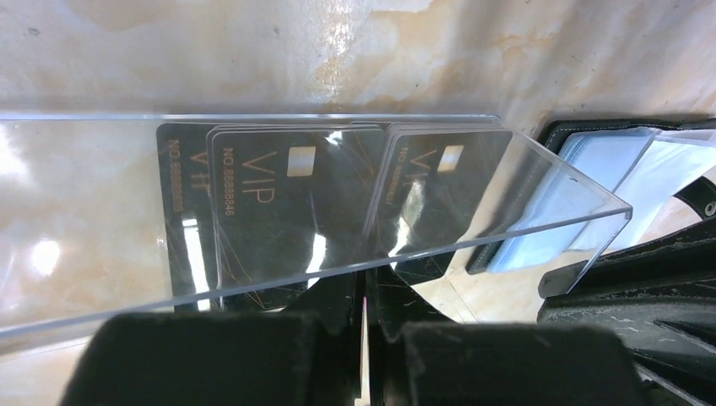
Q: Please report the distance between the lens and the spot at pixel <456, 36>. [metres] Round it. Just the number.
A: 0.12
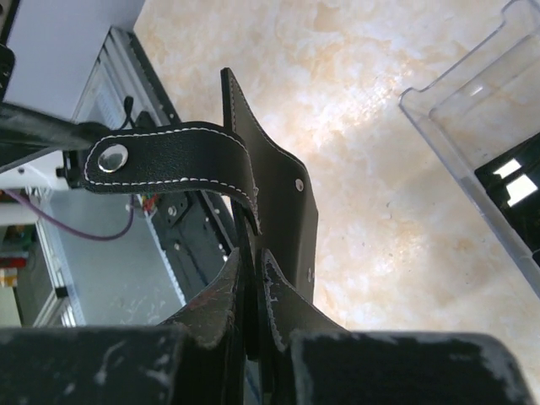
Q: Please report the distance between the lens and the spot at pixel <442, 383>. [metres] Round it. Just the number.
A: 0.03
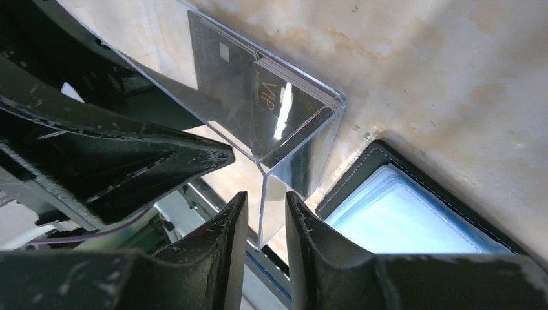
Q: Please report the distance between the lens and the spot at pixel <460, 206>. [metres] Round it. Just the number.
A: 0.13
